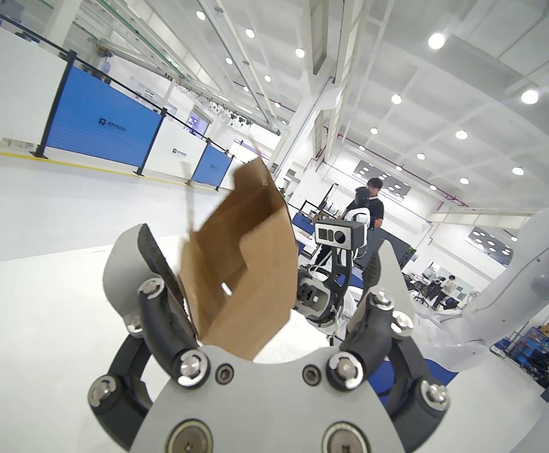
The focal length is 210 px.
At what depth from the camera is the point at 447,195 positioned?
21.936 feet

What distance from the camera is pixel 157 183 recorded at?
11.460ft

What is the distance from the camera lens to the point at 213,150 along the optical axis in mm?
4646

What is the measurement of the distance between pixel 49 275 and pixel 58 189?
2.155m

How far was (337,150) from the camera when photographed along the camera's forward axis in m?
7.584

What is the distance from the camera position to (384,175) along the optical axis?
23.805 feet

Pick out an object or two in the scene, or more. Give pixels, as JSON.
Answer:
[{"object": "carton", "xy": [245, 266]}]

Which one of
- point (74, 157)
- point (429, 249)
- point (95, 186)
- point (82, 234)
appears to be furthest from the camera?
point (429, 249)

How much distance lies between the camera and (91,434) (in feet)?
0.611

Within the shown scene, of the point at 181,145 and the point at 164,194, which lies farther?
the point at 181,145

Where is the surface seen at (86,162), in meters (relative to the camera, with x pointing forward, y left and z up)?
(2.662, 2.469, 0.947)

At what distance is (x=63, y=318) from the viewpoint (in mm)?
275

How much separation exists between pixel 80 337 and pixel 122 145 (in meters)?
3.446

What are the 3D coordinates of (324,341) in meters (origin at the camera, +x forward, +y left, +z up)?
(0.586, -0.166, -0.317)

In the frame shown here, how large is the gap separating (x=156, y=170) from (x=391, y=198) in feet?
23.786

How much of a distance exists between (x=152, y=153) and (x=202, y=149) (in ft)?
3.947

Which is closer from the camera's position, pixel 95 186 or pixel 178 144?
pixel 95 186

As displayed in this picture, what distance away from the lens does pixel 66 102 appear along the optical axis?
79.28 inches
